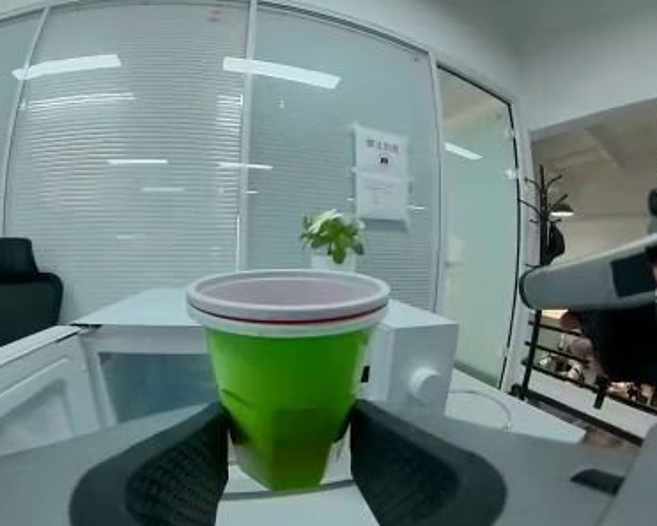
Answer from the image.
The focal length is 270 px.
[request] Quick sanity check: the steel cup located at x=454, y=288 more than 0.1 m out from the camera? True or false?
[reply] There isn't a steel cup in this view.
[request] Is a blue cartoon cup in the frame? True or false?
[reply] false
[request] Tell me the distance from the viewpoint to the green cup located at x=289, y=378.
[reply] approximately 0.07 m
